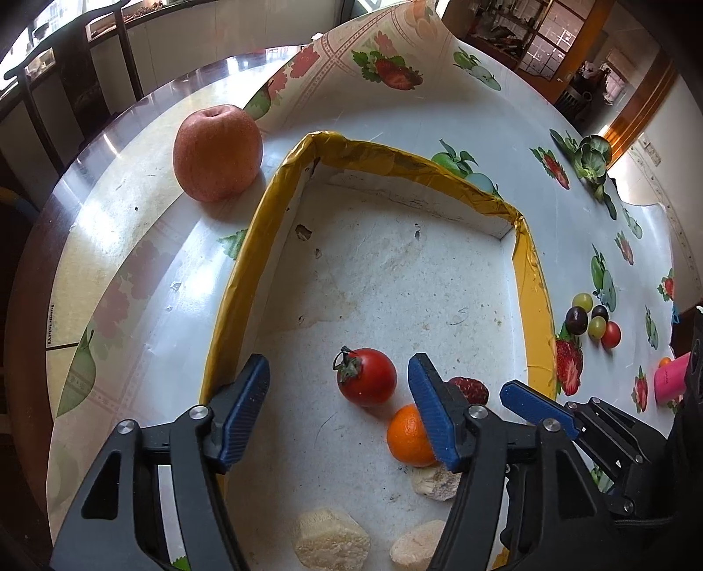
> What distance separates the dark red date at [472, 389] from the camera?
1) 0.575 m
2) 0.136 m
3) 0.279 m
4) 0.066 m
2)
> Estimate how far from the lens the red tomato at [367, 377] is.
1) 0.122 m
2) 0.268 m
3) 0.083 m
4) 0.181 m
1)
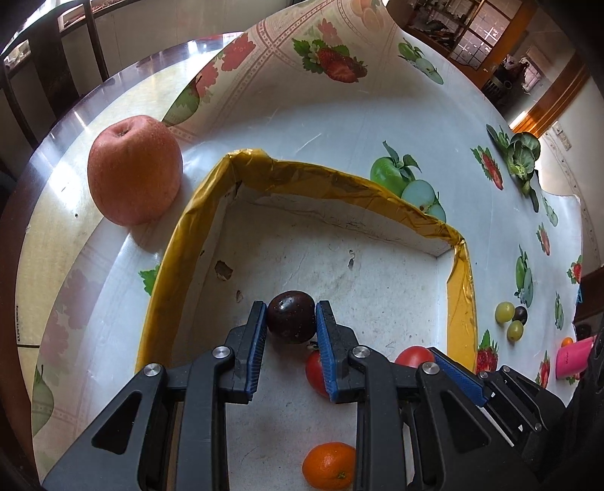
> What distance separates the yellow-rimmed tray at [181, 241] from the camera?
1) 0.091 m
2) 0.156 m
1)
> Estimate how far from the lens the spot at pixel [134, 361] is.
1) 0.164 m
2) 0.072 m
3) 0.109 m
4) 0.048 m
3)
